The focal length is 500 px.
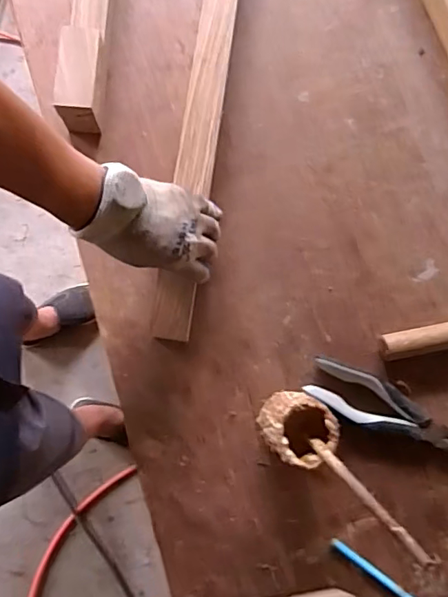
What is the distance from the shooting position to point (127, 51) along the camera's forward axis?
25.00 inches

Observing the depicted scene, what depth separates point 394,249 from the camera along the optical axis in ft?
2.070

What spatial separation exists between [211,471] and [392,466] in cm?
20.8

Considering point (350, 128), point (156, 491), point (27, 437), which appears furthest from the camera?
point (27, 437)

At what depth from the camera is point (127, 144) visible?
0.623 metres

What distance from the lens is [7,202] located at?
142.6cm

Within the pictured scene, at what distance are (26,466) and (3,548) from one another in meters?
0.785

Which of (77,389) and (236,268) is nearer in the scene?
(236,268)

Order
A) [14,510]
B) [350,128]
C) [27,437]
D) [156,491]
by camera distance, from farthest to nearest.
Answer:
[14,510] → [27,437] → [350,128] → [156,491]

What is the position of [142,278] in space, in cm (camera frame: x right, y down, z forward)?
(-9.8, -2.8, 59.5)

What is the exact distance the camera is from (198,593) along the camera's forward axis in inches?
22.74

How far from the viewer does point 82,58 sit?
54.9 cm

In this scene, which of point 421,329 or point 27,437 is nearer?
point 421,329

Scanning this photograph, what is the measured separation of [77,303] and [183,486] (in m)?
0.869

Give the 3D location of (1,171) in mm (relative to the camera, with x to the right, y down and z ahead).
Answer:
(-179, -104, 387)

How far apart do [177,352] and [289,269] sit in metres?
0.171

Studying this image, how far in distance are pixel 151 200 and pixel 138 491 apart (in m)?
1.087

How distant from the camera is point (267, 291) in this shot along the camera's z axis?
0.616 meters

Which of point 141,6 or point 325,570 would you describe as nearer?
point 325,570

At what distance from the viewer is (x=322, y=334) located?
2.016 feet

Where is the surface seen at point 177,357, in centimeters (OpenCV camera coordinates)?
(-5.6, 6.6, 60.1)

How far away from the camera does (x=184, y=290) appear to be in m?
0.565

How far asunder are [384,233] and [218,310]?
0.235m
